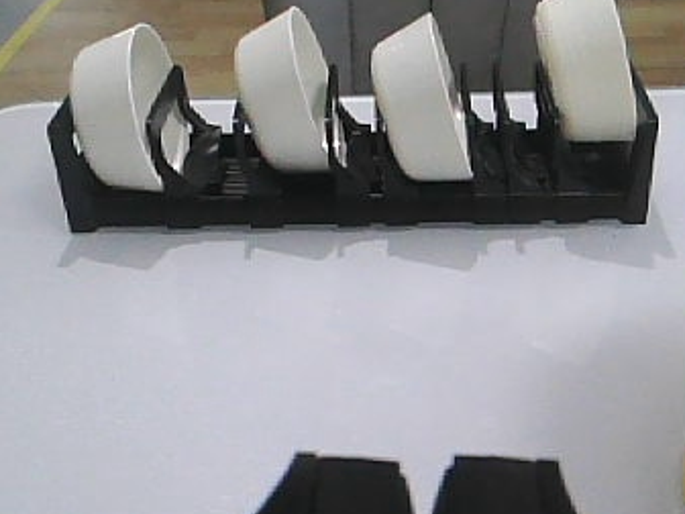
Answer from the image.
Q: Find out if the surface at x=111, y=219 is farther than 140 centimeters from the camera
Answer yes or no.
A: no
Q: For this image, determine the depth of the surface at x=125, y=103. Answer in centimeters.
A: In this image, the depth of the surface at x=125, y=103 is roughly 67.1 centimeters.
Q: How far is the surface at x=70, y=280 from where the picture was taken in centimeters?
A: The camera is separated from the surface at x=70, y=280 by 66.4 centimeters.
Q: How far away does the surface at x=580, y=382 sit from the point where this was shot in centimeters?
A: The camera depth at the surface at x=580, y=382 is 54.9 centimeters.
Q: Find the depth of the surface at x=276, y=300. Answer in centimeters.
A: The distance from the camera to the surface at x=276, y=300 is 63.4 centimeters.
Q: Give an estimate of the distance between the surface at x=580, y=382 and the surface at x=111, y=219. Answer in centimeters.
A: The real-world distance between the surface at x=580, y=382 and the surface at x=111, y=219 is approximately 34.8 centimeters.
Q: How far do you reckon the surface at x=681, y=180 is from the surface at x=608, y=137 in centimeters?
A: Going straight from the surface at x=681, y=180 to the surface at x=608, y=137 covers 10.0 centimeters.
